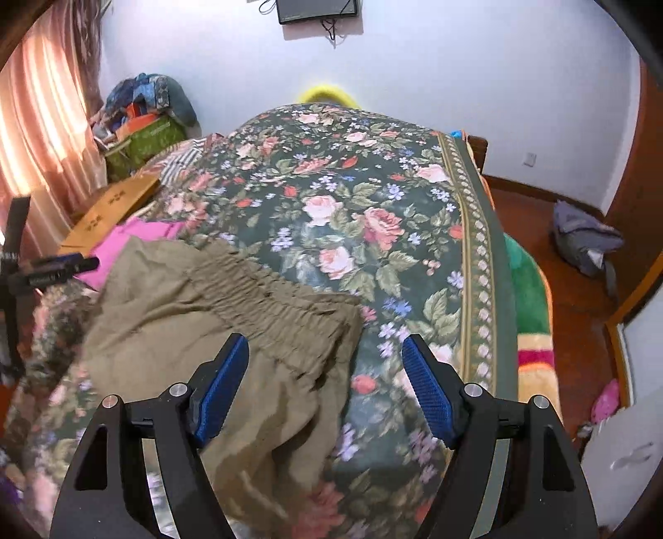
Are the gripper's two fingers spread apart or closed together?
Spread apart

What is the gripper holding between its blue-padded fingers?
The gripper is not holding anything.

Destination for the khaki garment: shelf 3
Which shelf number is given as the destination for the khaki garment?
The khaki garment should go to shelf 3.

Compute the depth of the floral bedspread at (352, 216) in camera coordinates. I need it in centimetres.
28 centimetres.

How far away does point (246, 64) sit from the point where this was shot? I need it in centimetres.
103 centimetres.

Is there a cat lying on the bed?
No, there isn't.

